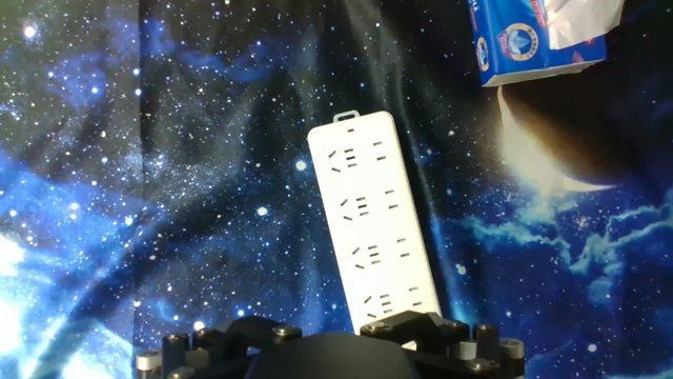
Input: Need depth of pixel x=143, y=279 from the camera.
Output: approximately 41.7 cm
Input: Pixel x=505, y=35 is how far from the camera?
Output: approximately 38.2 cm
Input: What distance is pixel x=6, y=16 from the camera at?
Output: approximately 41.5 cm
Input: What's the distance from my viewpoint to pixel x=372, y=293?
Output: approximately 39.7 cm
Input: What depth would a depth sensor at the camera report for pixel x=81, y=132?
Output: approximately 41.6 cm
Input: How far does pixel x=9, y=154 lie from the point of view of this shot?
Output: approximately 41.5 cm
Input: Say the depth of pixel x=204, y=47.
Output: approximately 41.8 cm
